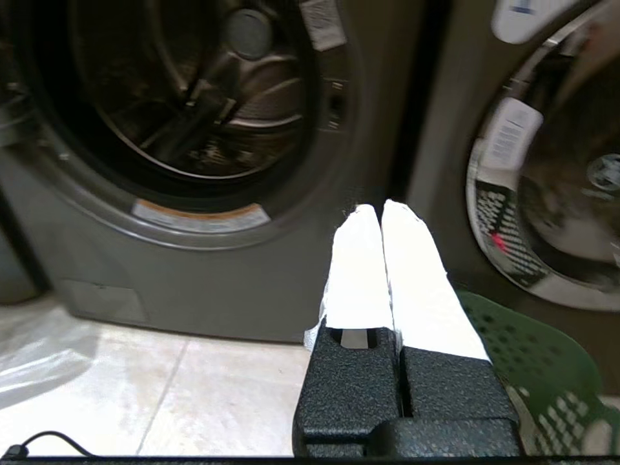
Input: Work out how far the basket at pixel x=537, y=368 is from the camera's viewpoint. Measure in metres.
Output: 0.712 metres
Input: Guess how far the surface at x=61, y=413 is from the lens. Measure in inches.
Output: 33.8 inches
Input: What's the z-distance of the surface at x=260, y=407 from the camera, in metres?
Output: 0.879 metres
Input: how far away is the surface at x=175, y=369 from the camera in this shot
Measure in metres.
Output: 0.935 metres
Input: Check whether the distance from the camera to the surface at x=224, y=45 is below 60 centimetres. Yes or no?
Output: no
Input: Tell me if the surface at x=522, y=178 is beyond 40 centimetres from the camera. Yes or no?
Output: yes
